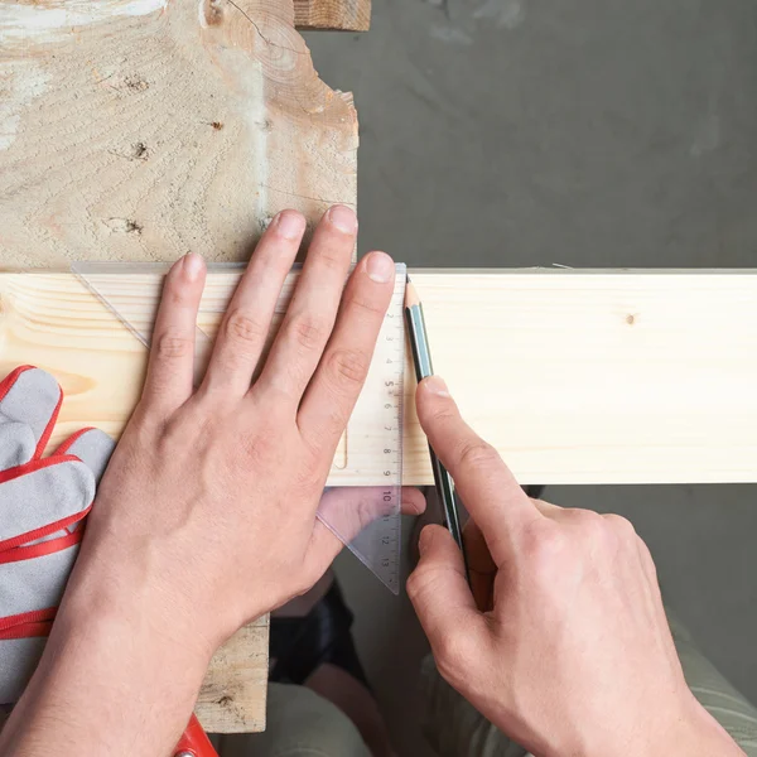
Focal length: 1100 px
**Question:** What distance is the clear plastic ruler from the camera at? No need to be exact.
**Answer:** 50 cm

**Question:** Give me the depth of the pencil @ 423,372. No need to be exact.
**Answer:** 48 cm

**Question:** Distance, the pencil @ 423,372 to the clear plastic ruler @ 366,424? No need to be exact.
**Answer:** 4 cm

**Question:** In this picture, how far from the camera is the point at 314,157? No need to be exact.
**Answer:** 49 cm

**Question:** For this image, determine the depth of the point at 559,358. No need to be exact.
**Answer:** 50 cm

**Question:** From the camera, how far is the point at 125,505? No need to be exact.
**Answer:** 46 cm

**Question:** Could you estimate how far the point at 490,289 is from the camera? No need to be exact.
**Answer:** 49 cm

